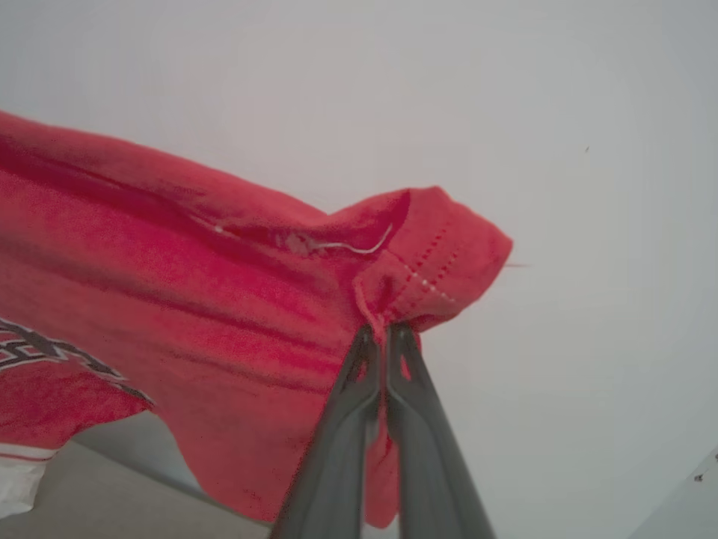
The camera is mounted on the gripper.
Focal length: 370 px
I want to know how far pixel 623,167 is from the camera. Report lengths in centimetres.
It's about 33.5 centimetres away.

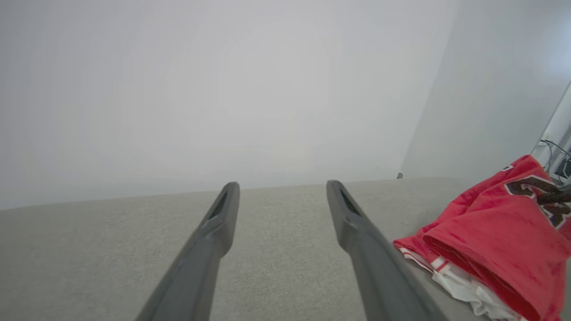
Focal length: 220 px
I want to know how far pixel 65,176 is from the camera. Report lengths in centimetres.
It's about 40.8 centimetres away.

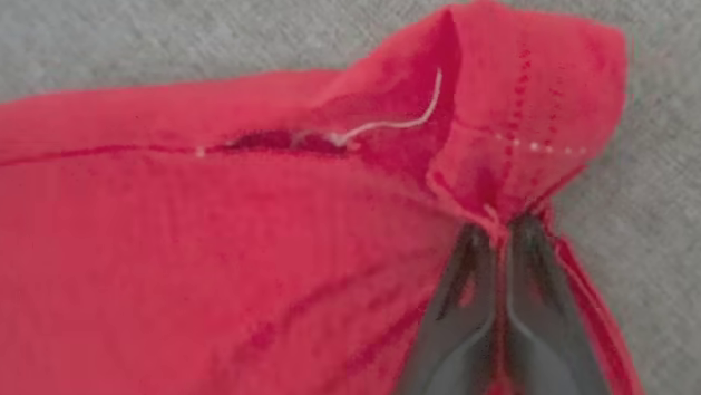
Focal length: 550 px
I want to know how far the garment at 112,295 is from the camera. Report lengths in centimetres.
It's about 11.7 centimetres away.

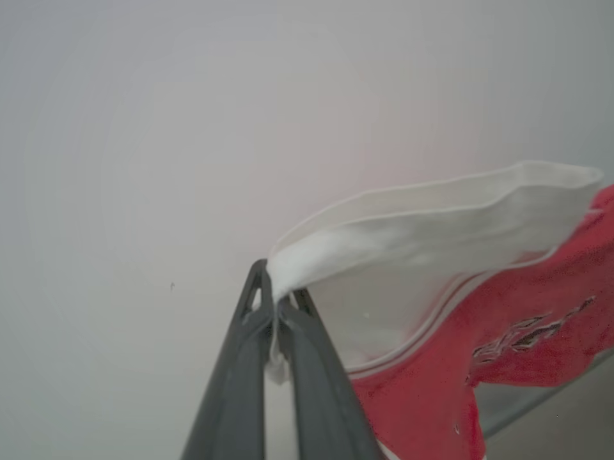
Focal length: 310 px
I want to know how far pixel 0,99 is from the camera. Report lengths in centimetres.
It's about 21.2 centimetres away.

